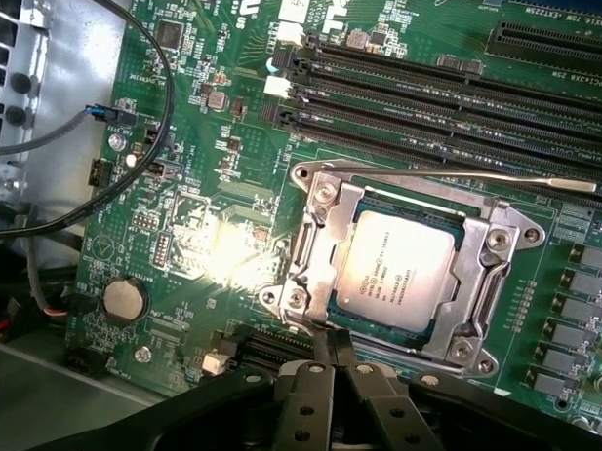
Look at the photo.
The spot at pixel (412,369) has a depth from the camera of 159 millimeters.
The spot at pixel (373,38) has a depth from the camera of 153 millimeters.
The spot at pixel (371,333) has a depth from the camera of 160 millimeters.
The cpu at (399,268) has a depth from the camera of 150 millimeters.
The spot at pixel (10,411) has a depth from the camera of 152 millimeters.
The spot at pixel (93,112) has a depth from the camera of 155 millimeters.
